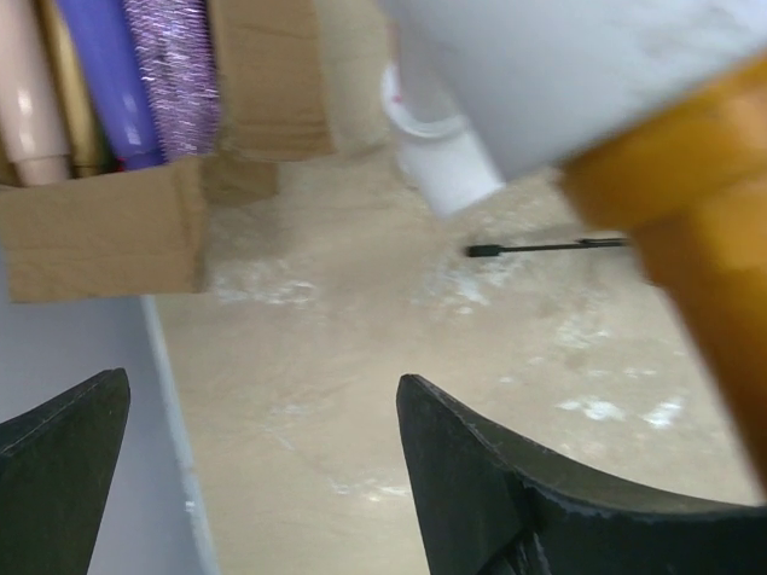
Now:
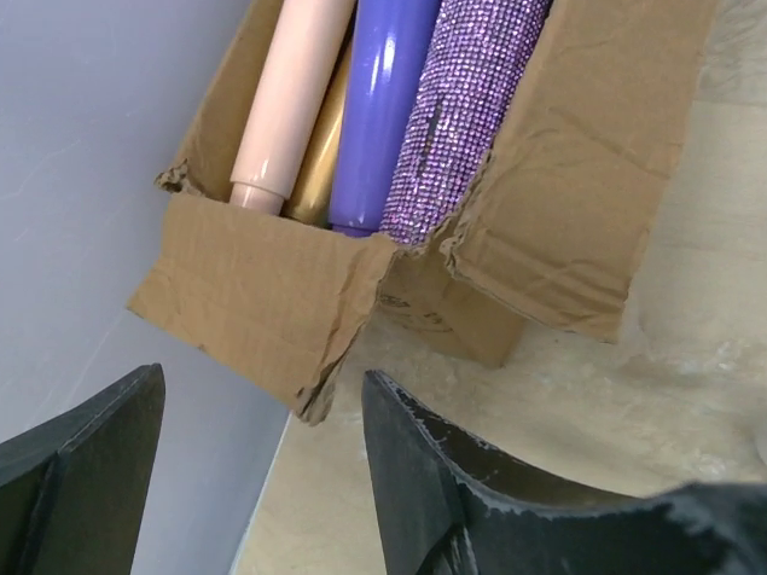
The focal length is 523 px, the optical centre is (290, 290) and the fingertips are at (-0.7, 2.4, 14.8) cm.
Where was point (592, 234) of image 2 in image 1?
[295, 94]
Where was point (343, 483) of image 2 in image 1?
[220, 327]
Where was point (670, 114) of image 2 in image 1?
out of view
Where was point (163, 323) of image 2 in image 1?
[48, 296]
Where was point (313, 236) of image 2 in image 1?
[136, 177]
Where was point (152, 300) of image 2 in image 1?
[26, 286]
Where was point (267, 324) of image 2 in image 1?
[133, 251]
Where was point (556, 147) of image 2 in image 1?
[252, 50]
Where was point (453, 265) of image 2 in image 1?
[238, 154]
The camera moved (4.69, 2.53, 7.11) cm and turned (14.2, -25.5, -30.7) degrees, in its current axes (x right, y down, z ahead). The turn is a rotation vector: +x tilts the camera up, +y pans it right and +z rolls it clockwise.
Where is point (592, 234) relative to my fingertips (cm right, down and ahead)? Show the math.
Match in image 1: (295, 94)
Lens distortion: small
Without the rotation = (295, 94) rotated by (-14.2, 25.5, 30.7) degrees = (606, 308)
Shift in y = 308 - 234 = 74 px
Pixels from centre = 308 - 290 = 18 px
Depth = (focal length × move down - pixels from centre × move ahead) / shift = (523 × 2.53 - 18 × 7.11) / 74 = (1323.19 - 127.98) / 74 = 1195.21 / 74 = 16.2 cm
Right of the camera = (x - centre x) × depth / focal length = (592 - 290) × 16.2 / 523 = 9.4 cm
Down from the camera = (y - centre y) × depth / focal length = (234 - 290) × 16.2 / 523 = -1.7 cm
Offset = (right, down, depth) - fingertips = (9.4, -1.7, 16.2) - (-0.7, 2.4, 14.8) = (10.1, -4.1, 1.4) cm
Would the fingertips close on that exact spot? no
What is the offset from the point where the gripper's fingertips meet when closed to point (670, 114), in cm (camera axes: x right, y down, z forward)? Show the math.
Match in image 1: out of view, so can't triangulate
Depth ≈ 17.5 cm
Right of the camera ≈ 12.9 cm
Down from the camera ≈ -6.0 cm
Offset = (right, down, depth) - fingertips = (12.9, -6.0, 17.5) - (-0.7, 2.4, 14.8) = (13.6, -8.4, 2.7) cm
Would the fingertips close on that exact spot? no
